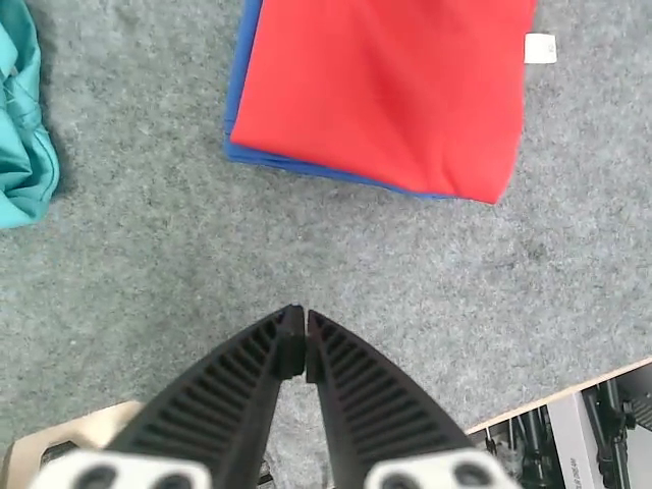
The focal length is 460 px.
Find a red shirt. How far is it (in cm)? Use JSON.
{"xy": [387, 83], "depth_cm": 22.5}
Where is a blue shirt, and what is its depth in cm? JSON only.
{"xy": [237, 79], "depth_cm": 22.5}
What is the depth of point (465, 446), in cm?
8.2
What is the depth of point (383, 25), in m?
0.222
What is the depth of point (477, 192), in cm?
23.7
